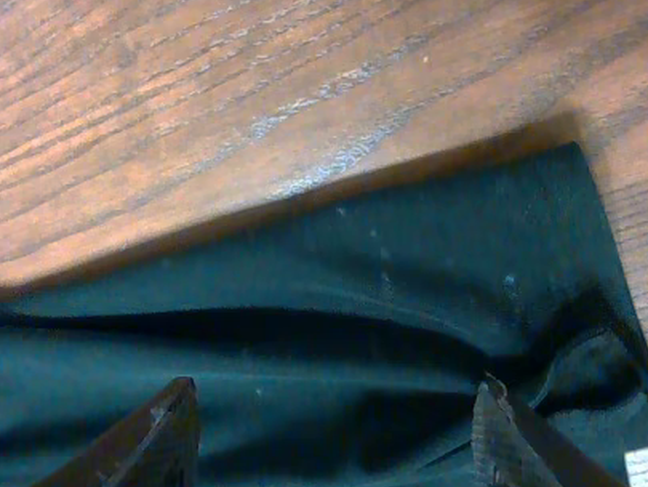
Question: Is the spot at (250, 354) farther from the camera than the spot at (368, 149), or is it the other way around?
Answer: spot at (250, 354)

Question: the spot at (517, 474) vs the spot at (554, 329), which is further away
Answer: spot at (554, 329)

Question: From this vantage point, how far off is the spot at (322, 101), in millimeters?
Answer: 179

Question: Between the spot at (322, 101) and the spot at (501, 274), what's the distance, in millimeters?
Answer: 87

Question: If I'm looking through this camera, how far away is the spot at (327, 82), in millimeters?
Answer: 176

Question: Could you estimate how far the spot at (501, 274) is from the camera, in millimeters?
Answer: 180

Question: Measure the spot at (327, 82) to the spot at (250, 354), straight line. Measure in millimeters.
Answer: 110

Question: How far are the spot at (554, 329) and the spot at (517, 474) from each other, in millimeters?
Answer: 122

